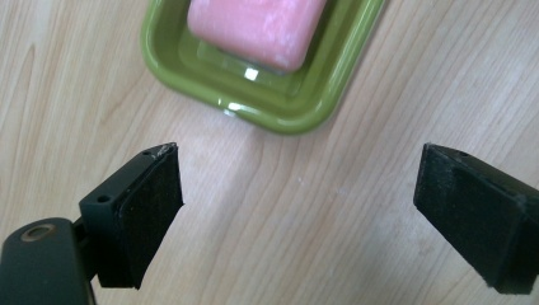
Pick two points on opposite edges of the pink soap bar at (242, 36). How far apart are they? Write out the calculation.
Actual size ≈ 4.8 cm
Opposite edges: (197, 36), (312, 36)
Apparent size = 312 - 197 = 115 px
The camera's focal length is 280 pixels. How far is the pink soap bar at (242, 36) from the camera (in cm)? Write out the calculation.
Distance = focal length * actual size / apparent size = 280 * 4.8 / 115 = 11.7 cm
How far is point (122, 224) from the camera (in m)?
0.07
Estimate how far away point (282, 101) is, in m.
0.14
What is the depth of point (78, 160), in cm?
17.4
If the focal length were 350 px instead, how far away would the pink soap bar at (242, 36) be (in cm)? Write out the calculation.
Distance = focal length * actual size / apparent size = 350 * 4.8 / 115 = 14.6 cm
